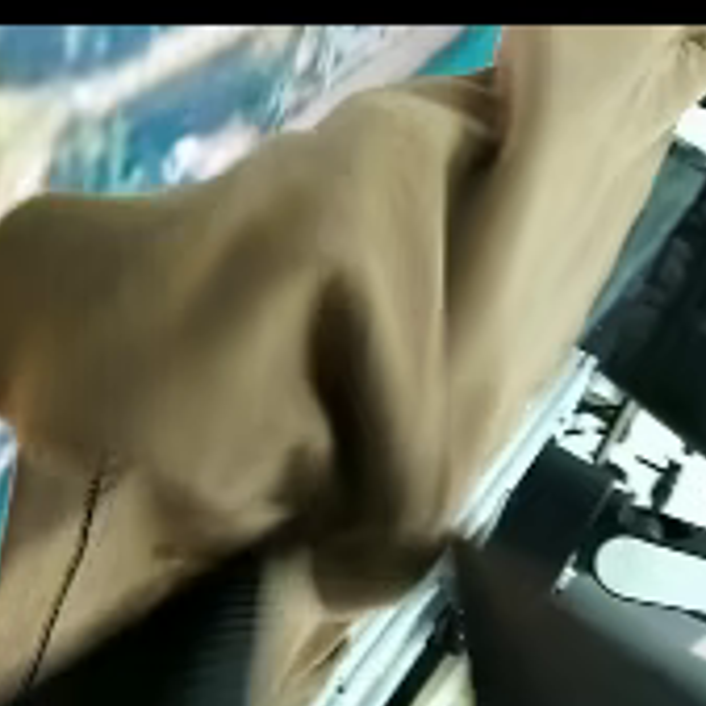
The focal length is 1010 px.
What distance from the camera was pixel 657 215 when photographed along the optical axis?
1.044 meters

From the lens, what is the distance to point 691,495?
3529 mm

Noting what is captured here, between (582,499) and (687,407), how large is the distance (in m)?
1.050

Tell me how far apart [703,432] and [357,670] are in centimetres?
131.4

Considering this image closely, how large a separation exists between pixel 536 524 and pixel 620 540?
7.0cm

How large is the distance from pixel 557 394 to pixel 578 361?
2.55 inches

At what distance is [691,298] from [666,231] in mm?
760

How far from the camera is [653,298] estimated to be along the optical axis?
1.837m

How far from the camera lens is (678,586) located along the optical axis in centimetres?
83.2

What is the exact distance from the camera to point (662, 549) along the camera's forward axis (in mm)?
827

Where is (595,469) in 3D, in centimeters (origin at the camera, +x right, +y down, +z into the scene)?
(21.1, 10.2, 87.0)

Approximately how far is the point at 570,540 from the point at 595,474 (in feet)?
0.214

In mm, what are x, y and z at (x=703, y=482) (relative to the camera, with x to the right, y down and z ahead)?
(1235, 457, 3518)

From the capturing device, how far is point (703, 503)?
3.522 m

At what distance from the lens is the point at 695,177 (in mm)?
1166

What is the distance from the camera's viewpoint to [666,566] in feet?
2.720

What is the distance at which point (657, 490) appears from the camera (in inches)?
129.52

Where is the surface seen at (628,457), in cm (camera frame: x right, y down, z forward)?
(91.9, 34.9, 333.6)
